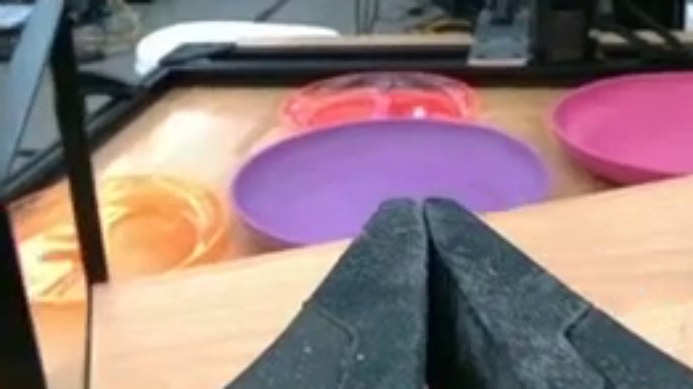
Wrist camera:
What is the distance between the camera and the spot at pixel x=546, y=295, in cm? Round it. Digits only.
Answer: 8
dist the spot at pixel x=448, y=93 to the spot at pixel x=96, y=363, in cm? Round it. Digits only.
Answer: 43
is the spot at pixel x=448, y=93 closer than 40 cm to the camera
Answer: no
